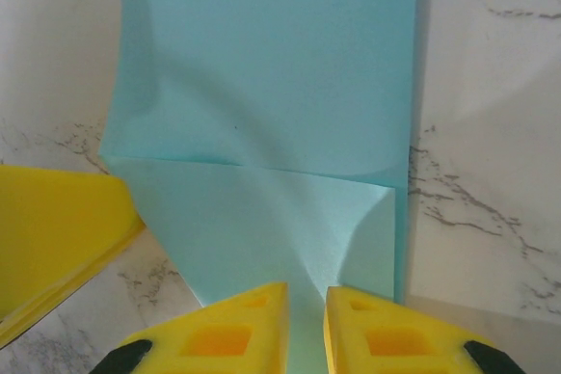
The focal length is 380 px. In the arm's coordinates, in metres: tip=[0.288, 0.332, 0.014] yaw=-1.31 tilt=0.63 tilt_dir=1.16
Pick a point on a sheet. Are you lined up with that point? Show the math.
Sheet: at (270, 48)
Where the gripper would land, going straight down: (314, 301)
Gap right in the image ≈ -0.012 m
Gap up in the image ≈ 0.063 m
Image right, in the arm's axes = (cos(yaw), sin(yaw)) = (cos(-1.31), sin(-1.31)) = (0.258, -0.966)
Image up, in the arm's axes = (-sin(yaw), cos(yaw)) = (0.966, 0.258)
Move = gap right · image right + gap up · image up = -0.012 · (0.258, -0.966) + 0.063 · (0.966, 0.258) = (0.058, 0.028) m
New position = tip + move = (0.288, 0.332) + (0.058, 0.028) = (0.346, 0.360) m
Length of the move = √(0.058² + 0.028²) = 0.064 m
Lined up (within 0.02 m)? 0.064 ≥ 0.02, so no
